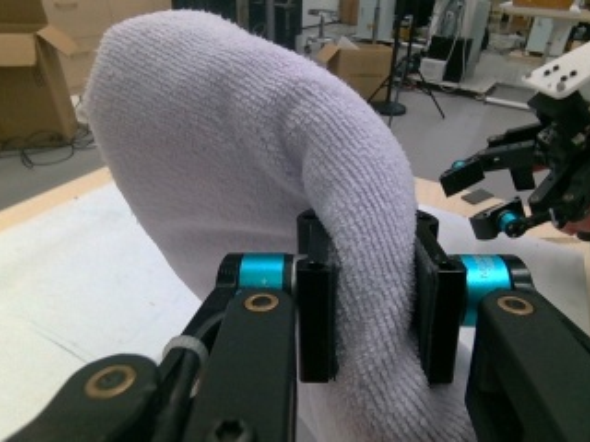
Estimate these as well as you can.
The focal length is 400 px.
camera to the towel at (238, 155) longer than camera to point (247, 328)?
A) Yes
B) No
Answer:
A)
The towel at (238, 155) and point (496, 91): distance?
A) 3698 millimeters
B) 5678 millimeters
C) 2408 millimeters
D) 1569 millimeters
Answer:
A)
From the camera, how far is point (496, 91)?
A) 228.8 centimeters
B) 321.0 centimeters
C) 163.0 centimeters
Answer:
B)
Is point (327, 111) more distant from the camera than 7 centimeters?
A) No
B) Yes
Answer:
B)
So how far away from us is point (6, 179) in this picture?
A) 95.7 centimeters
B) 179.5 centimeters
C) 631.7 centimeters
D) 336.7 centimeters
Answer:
B)
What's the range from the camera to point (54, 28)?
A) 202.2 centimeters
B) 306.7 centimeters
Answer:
A)
